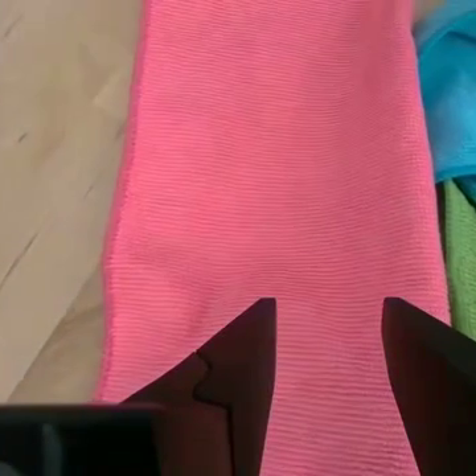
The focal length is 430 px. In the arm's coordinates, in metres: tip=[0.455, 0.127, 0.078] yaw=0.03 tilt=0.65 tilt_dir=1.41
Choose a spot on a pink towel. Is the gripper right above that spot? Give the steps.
Pink towel: at (271, 185)
Going straight down, the gripper lands at: (299, 331)
Gap right in the picture ≈ -0.012 m
Gap up in the picture ≈ 0.067 m
Picture right, in the arm's axes = (cos(yaw), sin(yaw)) = (cos(0.03), sin(0.03)) = (1.000, 0.030)
Picture up, in the arm's axes = (-sin(yaw), cos(yaw)) = (-0.030, 1.000)
Move = gap right * picture right + gap up * picture up = -0.012 * (1.000, 0.030) + 0.067 * (-0.030, 1.000) = (-0.014, 0.067) m
New position = tip + move = (0.455, 0.127) + (-0.014, 0.067) = (0.441, 0.194) m
Distance to move = sqrt((-0.014)^2 + 0.067^2) = 0.068 m
Lined up (within 0.02 m)? 0.068 >= 0.02, so no
